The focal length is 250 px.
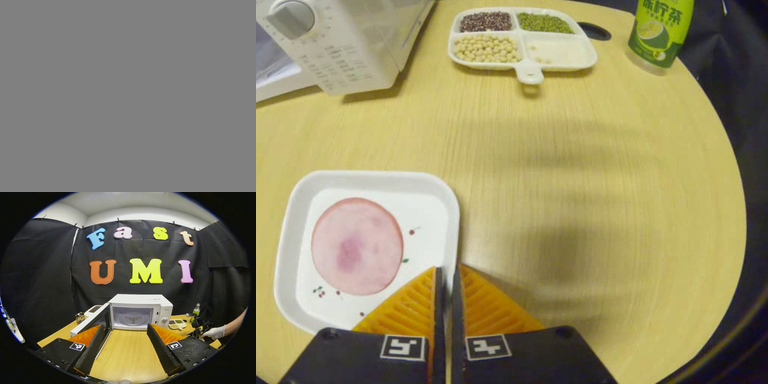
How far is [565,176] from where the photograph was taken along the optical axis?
6.67 inches

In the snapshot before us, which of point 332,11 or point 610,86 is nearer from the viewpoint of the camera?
point 332,11

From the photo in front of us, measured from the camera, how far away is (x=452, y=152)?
0.173 meters

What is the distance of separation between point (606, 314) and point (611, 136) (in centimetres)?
15.0

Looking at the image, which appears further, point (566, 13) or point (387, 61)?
point (566, 13)

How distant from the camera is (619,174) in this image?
172mm

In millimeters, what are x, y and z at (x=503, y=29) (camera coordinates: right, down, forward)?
(7, -206, 214)

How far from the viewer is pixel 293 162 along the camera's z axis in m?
0.164

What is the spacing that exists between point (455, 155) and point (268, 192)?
0.207 meters

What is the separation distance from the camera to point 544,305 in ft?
0.458

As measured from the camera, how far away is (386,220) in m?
0.148

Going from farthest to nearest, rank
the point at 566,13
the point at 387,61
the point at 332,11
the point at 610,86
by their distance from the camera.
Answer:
1. the point at 566,13
2. the point at 610,86
3. the point at 387,61
4. the point at 332,11

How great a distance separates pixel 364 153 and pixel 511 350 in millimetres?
191

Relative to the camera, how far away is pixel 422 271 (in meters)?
0.141

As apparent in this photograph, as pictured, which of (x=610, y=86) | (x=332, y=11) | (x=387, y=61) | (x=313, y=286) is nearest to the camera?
(x=332, y=11)

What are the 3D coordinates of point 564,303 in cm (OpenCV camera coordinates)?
(3.9, 8.1, 14.0)

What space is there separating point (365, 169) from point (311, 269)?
0.351 feet

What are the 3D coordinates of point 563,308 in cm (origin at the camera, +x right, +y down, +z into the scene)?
(3.9, 8.5, 13.9)

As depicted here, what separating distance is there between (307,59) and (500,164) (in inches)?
7.72

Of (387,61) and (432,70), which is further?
(432,70)

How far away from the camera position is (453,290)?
0.114m

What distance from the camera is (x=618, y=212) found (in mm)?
162

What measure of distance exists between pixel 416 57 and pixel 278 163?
20.9cm
